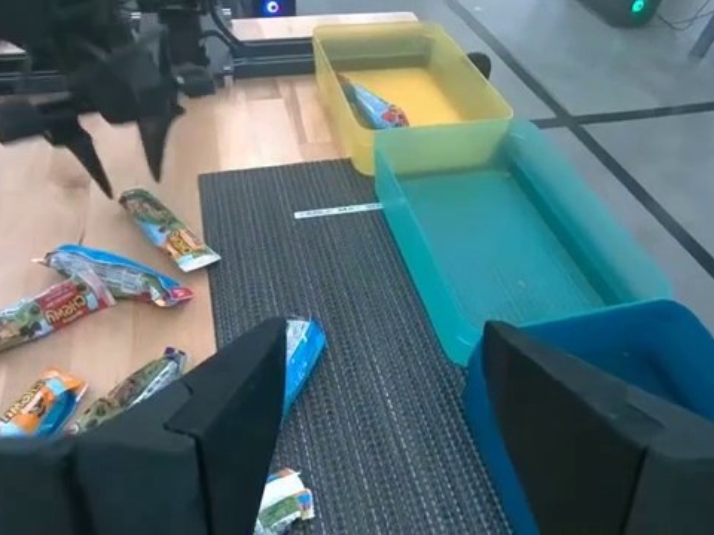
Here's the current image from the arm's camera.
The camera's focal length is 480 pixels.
Imagine arms parked at each side of the frame. Which arm, left or right, would need to stretch less to reach the blue bin at (x=643, y=341)?
right

Which way should the camera pan to bring the blue bin at (x=643, y=341) to the middle of the frame: left or right?
right

